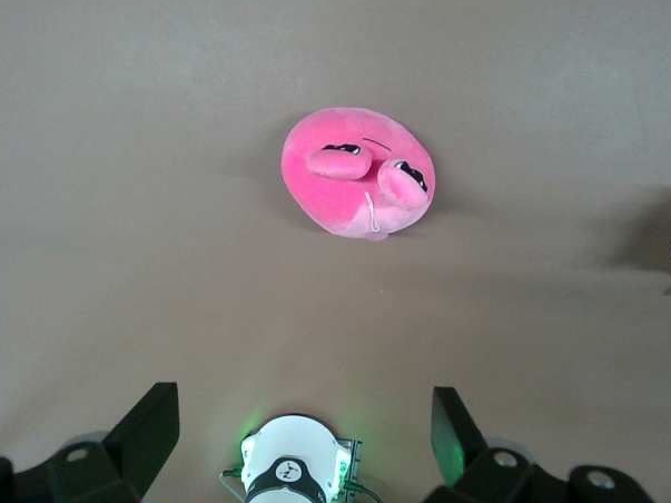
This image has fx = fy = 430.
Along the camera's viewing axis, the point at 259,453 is 66.1 centimetres out.
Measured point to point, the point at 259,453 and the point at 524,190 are 54.4 centimetres apart.
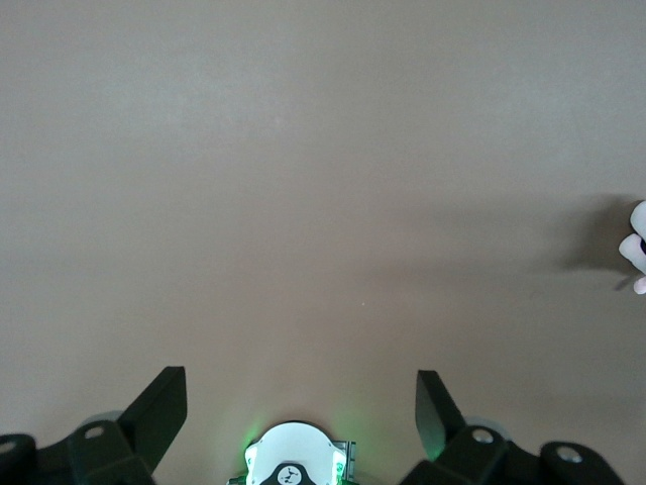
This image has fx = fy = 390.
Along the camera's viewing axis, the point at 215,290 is 63.3 centimetres out.
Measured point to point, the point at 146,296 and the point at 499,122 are 60.4 centimetres apart.
